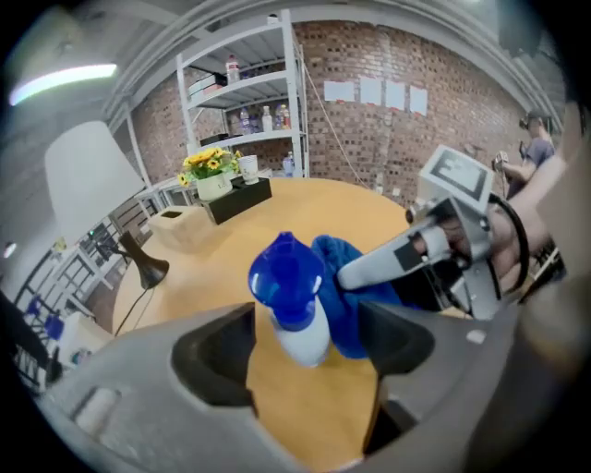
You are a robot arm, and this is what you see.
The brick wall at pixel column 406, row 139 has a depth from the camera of 111 cm.
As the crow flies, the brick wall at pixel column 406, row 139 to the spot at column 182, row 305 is 200 cm.
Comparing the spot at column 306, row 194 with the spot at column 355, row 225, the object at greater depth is the spot at column 306, row 194.
